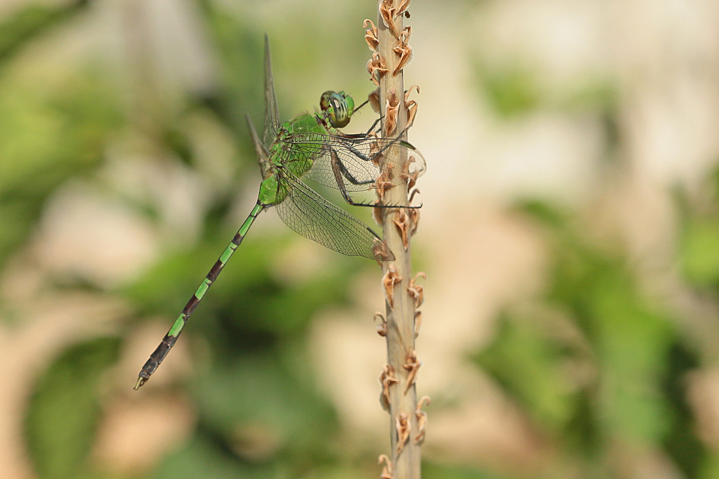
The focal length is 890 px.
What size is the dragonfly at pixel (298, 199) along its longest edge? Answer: approx. 5.9 cm
